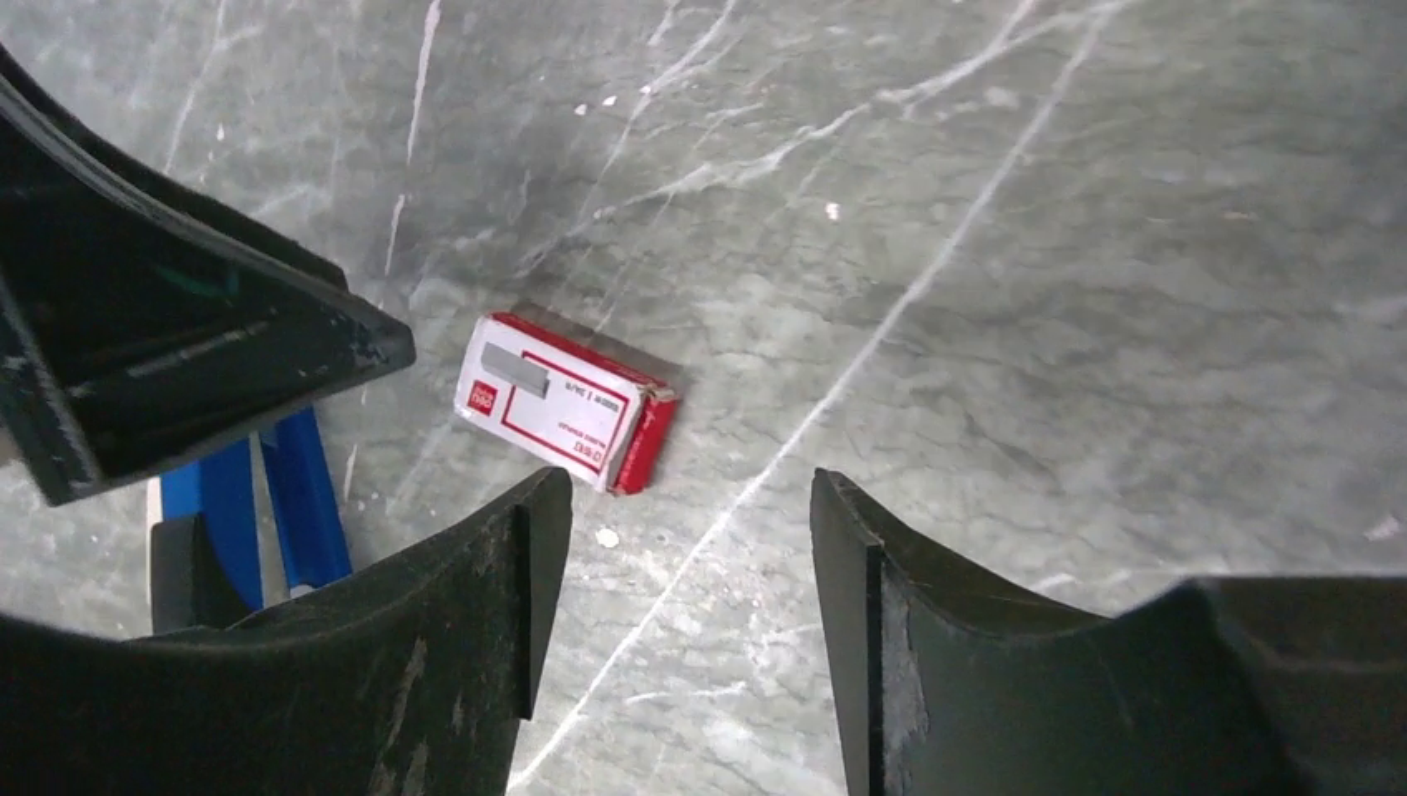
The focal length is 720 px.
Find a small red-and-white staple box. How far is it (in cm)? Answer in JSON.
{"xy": [545, 393], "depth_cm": 23.5}
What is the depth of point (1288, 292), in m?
0.18
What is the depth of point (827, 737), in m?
0.23
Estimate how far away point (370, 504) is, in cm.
28.5
